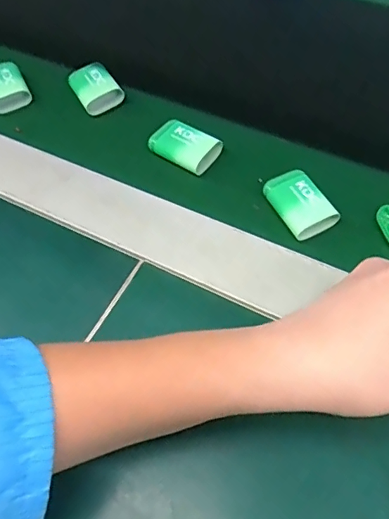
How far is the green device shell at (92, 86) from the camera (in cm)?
42.7
